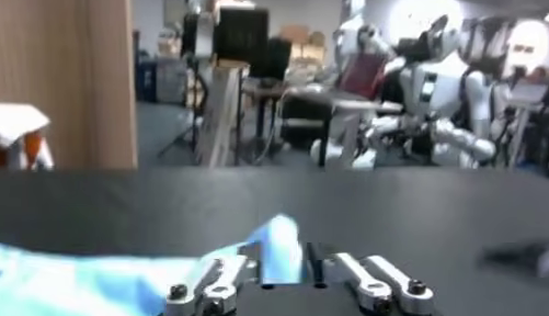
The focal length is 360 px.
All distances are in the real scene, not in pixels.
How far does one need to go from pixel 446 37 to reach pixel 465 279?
5.914ft

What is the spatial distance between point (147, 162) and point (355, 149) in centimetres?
200.3

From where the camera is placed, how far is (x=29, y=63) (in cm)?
155.0

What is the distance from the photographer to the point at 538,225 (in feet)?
1.687

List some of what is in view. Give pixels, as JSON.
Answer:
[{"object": "blue fabric", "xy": [53, 303]}]

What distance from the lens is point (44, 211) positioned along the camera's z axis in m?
0.422

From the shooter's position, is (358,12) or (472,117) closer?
(472,117)

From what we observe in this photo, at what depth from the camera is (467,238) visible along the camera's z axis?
455 millimetres

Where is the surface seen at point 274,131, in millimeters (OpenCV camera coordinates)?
(0, -310, 4205)

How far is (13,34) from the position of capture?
148.6cm

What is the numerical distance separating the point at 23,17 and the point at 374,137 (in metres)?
1.831

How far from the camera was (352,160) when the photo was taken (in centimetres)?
192.0

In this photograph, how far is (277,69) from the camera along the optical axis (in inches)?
130.88

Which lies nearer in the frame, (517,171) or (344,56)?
(517,171)

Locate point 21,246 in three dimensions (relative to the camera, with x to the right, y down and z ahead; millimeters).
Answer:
(-251, 87, 350)

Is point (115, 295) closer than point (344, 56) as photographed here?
Yes

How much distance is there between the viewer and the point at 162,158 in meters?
3.347

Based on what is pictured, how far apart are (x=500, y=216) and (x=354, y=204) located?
22.0cm
